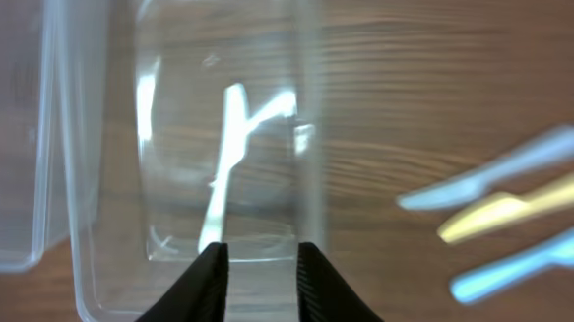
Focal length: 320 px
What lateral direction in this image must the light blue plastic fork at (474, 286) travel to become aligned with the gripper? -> Left.
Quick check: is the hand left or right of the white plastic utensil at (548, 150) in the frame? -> Left.
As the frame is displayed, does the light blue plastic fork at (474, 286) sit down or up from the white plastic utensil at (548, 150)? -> Down.
